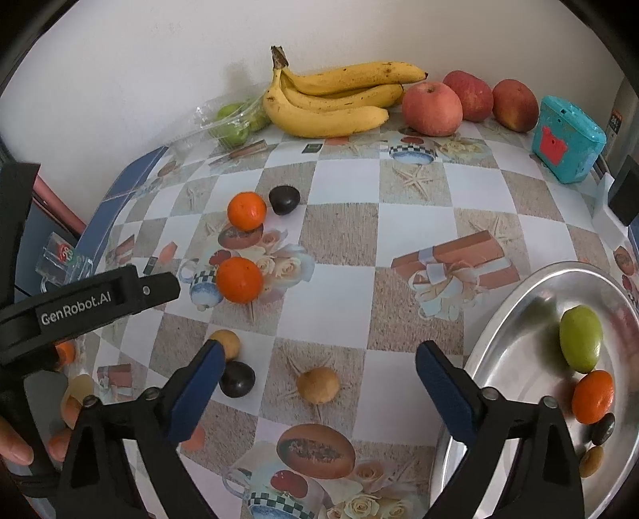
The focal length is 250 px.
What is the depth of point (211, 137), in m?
0.293
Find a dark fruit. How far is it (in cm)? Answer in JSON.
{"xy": [238, 377], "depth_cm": 14.9}
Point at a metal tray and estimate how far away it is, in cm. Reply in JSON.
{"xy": [518, 357], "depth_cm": 11.9}
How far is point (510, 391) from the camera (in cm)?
11.2
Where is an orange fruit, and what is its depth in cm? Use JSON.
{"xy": [247, 208], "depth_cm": 20.5}
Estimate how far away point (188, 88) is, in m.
0.332
